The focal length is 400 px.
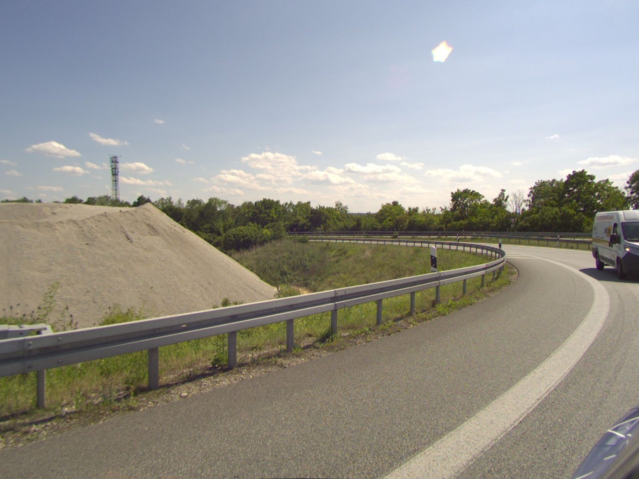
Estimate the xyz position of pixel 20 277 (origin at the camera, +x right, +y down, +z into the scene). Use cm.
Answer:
(-1878, 232, 2412)

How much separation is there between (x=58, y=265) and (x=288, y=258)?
30957 millimetres

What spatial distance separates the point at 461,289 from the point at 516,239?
44031 millimetres

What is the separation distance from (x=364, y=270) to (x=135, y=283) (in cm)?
2458

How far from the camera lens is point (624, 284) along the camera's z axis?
12725 mm

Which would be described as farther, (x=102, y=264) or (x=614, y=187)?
(x=614, y=187)

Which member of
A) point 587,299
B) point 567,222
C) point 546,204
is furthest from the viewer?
point 546,204

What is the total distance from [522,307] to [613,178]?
6810cm

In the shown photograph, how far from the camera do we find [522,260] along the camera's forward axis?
23949mm

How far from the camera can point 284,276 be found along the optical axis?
1961 inches

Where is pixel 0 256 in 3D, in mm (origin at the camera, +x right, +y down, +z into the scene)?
(-20767, 1076, 24926)

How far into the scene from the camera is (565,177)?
6864 centimetres

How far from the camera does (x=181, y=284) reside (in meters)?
30.3

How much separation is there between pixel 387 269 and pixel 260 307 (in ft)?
44.3

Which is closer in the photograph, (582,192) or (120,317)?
(120,317)

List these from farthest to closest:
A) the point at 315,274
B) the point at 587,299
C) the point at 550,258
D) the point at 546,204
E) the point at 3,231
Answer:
the point at 546,204
the point at 315,274
the point at 3,231
the point at 550,258
the point at 587,299

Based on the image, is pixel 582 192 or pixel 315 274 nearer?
pixel 315 274

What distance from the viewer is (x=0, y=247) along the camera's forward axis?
25.5 m

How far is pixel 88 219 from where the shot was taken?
30950 mm

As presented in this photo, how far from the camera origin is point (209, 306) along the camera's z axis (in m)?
30.1

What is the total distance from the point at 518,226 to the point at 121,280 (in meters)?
59.3

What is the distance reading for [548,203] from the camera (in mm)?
66601

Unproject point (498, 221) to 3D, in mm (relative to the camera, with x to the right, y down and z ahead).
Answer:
(30024, -2889, 68237)
